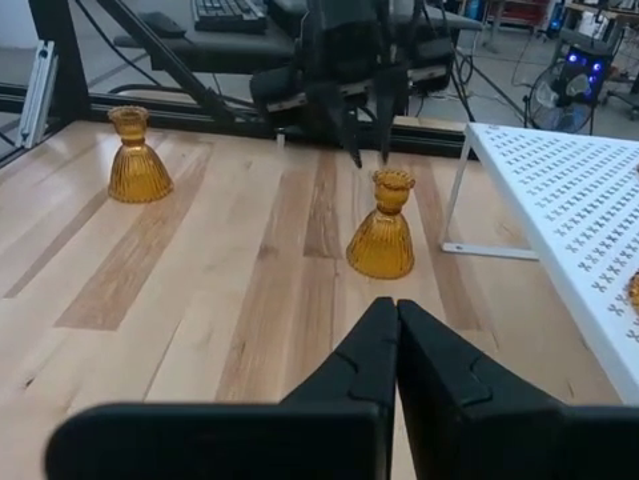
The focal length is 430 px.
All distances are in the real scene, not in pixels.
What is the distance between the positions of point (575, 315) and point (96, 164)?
55.8cm

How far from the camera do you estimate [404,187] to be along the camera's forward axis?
0.38m

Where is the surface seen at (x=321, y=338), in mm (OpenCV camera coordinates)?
(2, 78, 343)

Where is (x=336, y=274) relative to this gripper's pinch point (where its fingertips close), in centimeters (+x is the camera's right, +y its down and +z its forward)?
(-0.3, 1.3, 30.2)

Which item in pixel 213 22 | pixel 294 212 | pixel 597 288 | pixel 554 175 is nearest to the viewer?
pixel 597 288

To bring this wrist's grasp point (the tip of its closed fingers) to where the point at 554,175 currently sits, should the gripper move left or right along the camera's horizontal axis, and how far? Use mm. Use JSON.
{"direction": "right", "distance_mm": 153}

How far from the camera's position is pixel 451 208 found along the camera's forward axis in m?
0.43

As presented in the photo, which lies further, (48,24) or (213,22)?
(213,22)

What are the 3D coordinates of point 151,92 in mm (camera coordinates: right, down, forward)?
(-282, -248, 751)

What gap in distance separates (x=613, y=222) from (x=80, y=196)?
0.51m

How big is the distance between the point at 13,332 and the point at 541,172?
0.40m

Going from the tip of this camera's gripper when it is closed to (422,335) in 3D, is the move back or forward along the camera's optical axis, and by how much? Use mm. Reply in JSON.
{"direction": "back", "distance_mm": 29}

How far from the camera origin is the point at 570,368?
0.33 m

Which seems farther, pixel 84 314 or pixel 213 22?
pixel 213 22

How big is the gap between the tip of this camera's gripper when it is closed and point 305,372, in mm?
223

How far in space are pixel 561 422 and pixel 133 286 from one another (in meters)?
0.39

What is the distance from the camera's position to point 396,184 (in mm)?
377

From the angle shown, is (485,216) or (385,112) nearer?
(385,112)

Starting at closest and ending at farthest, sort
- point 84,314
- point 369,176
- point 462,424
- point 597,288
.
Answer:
point 462,424 → point 597,288 → point 84,314 → point 369,176

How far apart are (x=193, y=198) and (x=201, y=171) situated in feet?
0.23

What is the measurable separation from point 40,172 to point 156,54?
22.4cm

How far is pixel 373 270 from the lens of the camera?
1.340ft

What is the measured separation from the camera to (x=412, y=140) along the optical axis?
2.203ft

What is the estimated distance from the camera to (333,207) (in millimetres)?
515

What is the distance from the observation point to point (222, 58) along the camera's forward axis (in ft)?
2.93

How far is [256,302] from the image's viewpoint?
0.37 meters

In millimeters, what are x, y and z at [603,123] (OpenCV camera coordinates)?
(2190, -899, 3141)
